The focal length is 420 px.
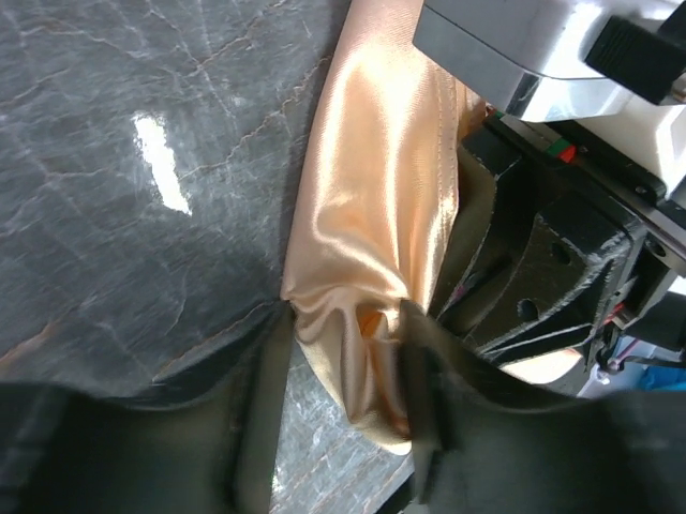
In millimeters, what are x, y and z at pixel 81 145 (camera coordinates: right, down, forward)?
(-63, -27, 98)

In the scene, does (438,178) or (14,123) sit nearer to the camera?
(14,123)

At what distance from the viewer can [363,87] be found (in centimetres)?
14.2

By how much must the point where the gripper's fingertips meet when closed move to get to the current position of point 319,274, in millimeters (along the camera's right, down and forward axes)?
(-9, -13, 2)

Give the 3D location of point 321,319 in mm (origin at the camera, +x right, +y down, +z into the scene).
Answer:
(-10, 21, 147)

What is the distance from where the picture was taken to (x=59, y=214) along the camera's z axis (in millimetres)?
98

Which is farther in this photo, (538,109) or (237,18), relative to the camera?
(237,18)

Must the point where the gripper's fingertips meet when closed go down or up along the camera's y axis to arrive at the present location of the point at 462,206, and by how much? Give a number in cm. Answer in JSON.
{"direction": "up", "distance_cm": 3.9}

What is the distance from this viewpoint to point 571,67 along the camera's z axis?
0.248ft

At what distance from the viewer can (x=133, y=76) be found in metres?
0.101

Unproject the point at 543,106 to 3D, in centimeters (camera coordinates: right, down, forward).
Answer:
(3.8, -3.0, 8.2)

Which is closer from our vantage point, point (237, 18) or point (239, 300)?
point (237, 18)

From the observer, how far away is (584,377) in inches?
18.15

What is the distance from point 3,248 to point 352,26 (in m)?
0.114

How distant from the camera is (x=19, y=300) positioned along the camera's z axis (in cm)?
9.8

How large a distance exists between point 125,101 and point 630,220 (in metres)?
0.132

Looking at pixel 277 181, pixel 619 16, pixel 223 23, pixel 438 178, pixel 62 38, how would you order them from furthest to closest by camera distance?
1. pixel 438 178
2. pixel 277 181
3. pixel 223 23
4. pixel 62 38
5. pixel 619 16

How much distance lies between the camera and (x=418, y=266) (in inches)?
6.64

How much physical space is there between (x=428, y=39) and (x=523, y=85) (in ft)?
0.098

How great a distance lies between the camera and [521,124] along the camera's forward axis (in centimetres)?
13.6

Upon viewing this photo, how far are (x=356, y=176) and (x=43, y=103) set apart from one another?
3.62 inches

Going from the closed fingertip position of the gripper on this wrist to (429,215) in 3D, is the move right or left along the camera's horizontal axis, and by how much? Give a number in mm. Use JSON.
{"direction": "right", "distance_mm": 33}

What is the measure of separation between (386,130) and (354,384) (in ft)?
0.294

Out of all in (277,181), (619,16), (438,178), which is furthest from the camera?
(438,178)

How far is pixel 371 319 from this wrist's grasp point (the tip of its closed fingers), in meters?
0.010

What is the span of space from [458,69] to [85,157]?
89 mm

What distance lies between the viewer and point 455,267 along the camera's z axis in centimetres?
17.0
